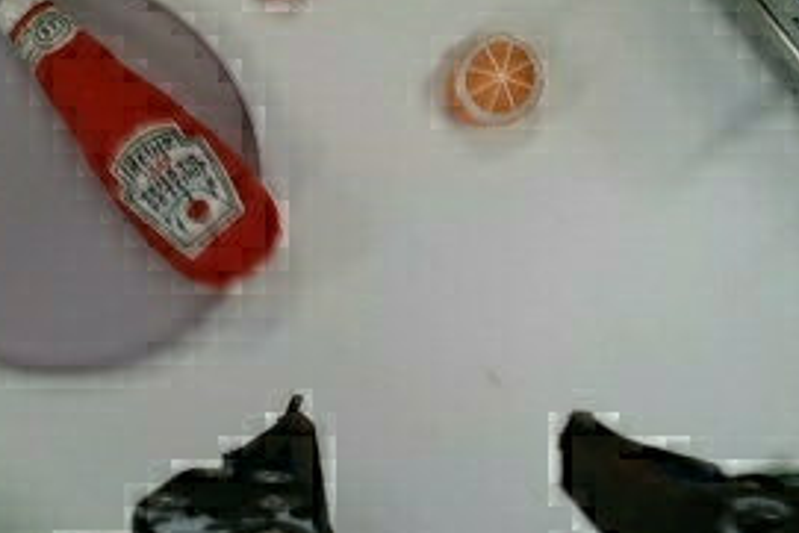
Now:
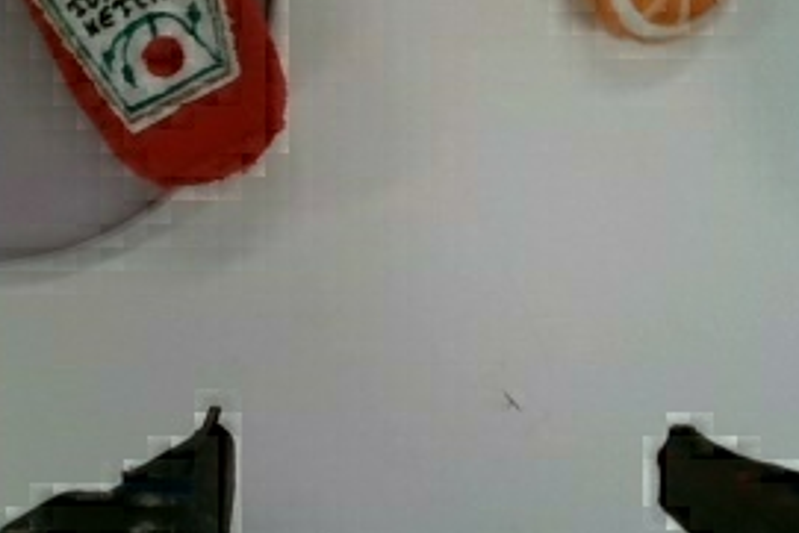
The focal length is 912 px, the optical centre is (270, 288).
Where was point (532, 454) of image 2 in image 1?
[406, 297]
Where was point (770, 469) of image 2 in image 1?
on the gripper
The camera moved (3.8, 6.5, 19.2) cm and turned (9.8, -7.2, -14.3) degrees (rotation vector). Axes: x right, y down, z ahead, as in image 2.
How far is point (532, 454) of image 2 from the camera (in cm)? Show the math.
Same point in image 1: (406, 297)
Lens distortion: small
With the camera's turn undone = (406, 297) rotated by (-9.8, 7.2, 14.3) degrees = (502, 506)
Shift in y = 506 - 454 = 52 px
Pixels from centre = 506 - 288 = 218 px
Depth = (focal length * move down - pixels from centre * move ahead) / shift = (912 * 6.5 - 218 * 19.2) / 52 = (5928 - 4185.6) / 52 = 1742.4 / 52 = 33.5 cm
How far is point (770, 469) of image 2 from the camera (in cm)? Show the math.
Same point in image 1: it moves with the camera, so can't triangulate
Estimated depth ≈ 14.1 cm
